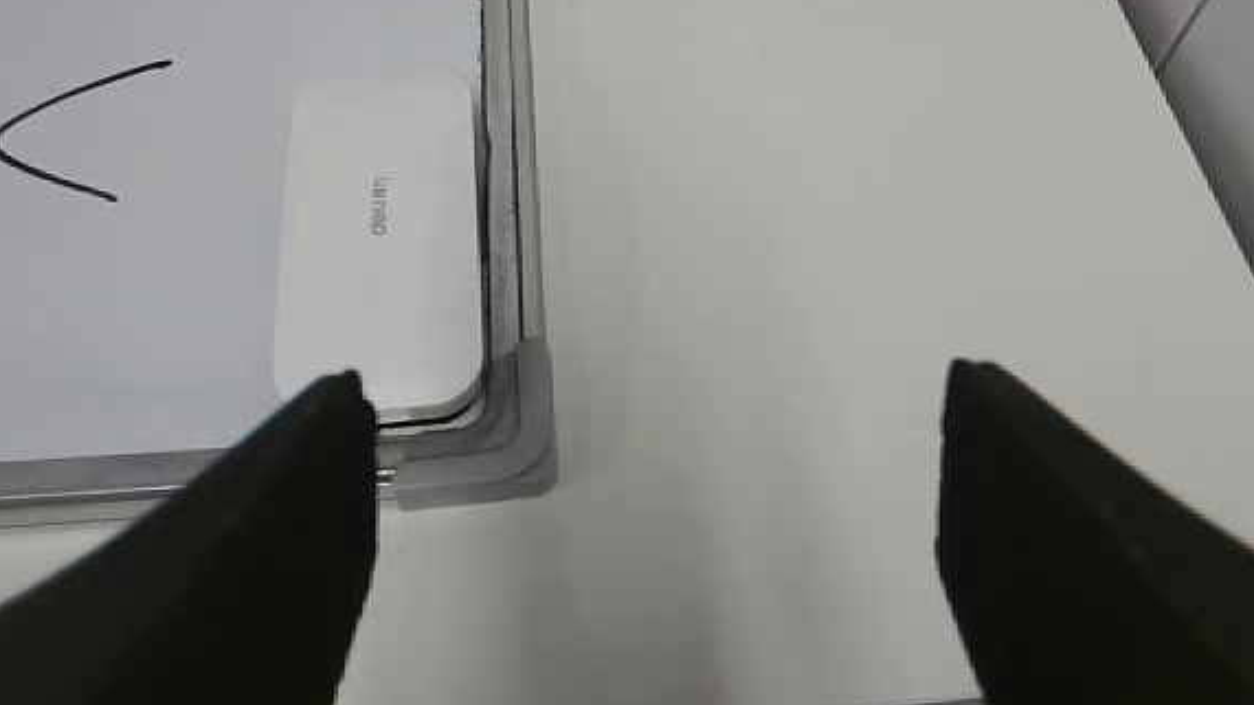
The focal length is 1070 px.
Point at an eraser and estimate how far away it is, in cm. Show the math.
Pixel: (378, 242)
Edges: (280, 249), (477, 249)
Apparent span = 477 − 280 = 197 px
Physical span ≈ 6.0 cm
Distance from the camera = focal length × physical span ÷ apparent span = 1070 × 6.0 ÷ 197 = 32.6 cm
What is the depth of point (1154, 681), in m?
0.076
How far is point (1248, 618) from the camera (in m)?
0.073
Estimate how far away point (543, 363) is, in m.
0.346
